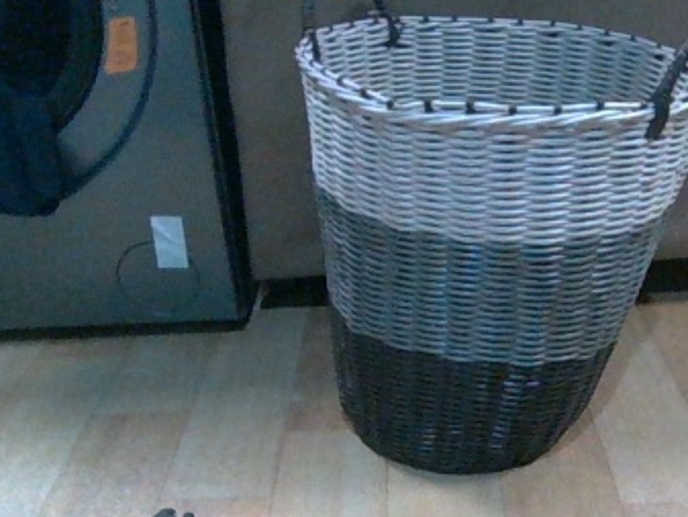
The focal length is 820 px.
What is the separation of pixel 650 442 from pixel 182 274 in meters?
0.64

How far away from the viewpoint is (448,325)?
0.77m

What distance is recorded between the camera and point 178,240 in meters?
1.09

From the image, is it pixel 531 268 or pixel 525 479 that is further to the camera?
pixel 525 479

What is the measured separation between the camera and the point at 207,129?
3.344 ft

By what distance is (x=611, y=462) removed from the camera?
0.87m

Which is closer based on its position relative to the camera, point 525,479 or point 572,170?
point 572,170

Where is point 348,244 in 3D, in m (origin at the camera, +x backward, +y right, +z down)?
(-0.801, 0.005, -0.013)

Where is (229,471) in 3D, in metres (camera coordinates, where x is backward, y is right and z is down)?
(-0.910, -0.127, 0.238)

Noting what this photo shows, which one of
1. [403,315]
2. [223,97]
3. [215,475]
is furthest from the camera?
[223,97]

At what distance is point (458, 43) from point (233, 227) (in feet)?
1.19

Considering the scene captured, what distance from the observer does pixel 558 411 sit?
2.635 feet

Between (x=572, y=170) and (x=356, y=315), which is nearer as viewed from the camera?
(x=572, y=170)

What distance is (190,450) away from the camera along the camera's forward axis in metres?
0.95

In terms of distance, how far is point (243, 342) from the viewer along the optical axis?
114.2 centimetres

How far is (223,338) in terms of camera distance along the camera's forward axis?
45.41 inches

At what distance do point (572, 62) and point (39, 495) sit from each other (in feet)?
2.52

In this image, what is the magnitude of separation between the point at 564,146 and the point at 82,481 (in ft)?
2.07

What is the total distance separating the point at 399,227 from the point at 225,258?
40.5 centimetres

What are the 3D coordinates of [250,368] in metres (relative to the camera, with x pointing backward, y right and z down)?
(-1.087, -0.122, 0.147)

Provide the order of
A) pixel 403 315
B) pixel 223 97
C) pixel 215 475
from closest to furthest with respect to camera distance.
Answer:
pixel 403 315 < pixel 215 475 < pixel 223 97

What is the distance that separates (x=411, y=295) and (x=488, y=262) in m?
0.08

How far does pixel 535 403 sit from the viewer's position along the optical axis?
0.79 m
